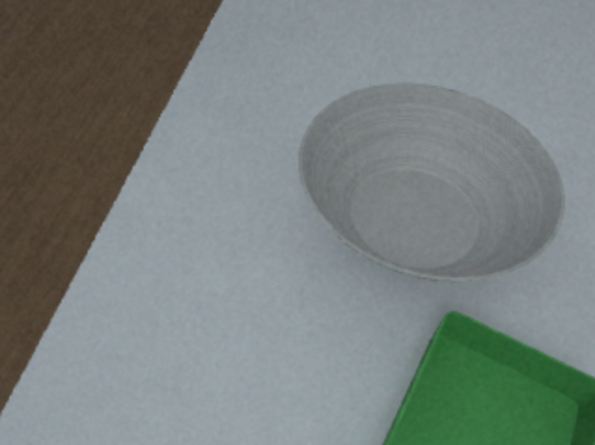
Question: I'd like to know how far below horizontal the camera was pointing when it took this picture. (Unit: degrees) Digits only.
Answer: 51

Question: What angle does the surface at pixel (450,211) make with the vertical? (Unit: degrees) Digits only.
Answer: 90

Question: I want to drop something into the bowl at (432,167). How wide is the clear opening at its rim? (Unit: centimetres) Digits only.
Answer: 19.6

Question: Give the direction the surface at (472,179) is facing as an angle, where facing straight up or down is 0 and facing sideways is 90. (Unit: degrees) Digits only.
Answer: 49

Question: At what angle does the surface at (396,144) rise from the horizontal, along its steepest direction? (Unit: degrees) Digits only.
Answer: 49

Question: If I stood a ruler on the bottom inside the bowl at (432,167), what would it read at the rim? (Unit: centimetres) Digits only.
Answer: 5.7

